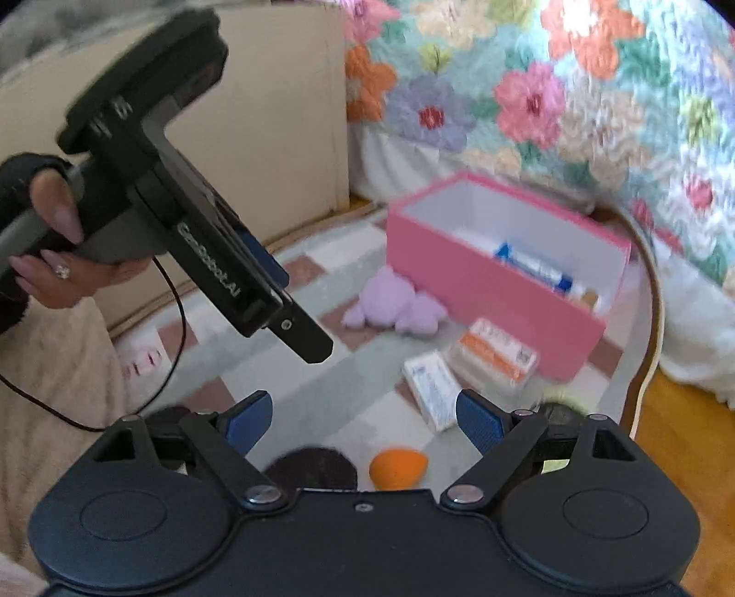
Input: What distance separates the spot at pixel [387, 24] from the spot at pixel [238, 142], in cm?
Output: 32.8 centimetres
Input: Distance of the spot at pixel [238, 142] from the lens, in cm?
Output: 40.7 centimetres
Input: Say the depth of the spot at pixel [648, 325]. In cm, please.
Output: 34.2 centimetres
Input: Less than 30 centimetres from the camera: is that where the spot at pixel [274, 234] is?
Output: No
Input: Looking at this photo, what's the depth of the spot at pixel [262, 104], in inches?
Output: 15.6 inches
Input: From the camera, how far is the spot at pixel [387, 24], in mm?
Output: 418 millimetres
